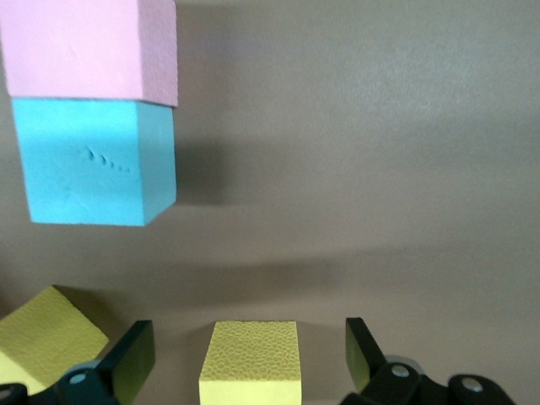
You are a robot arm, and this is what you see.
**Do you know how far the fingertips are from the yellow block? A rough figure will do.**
Distance from the fingertips to the yellow block: 6 centimeters.

